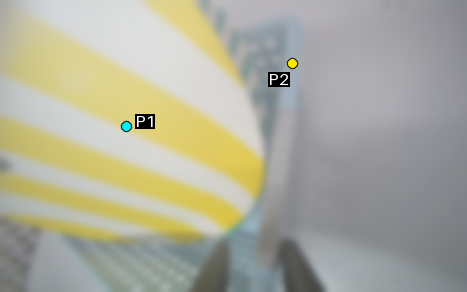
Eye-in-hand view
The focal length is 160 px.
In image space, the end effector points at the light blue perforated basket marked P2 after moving up.
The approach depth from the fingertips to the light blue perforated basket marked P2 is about 5.0 cm.
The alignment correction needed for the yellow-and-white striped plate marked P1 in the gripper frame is 6.1 cm to the left and 5.9 cm up.
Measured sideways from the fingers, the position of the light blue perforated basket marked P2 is 3.2 cm to the right.
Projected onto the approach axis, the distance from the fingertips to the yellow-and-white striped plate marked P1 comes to 2.0 cm.
